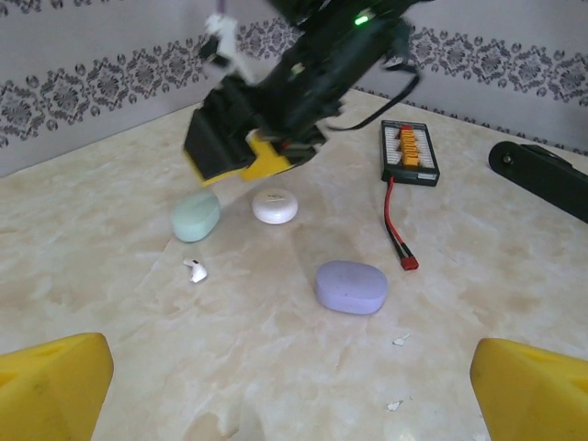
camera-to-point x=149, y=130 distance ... 22 inches
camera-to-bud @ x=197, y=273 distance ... 13 inches
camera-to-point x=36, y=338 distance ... 11 inches
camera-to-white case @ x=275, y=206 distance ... 15 inches
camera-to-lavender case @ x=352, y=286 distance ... 11 inches
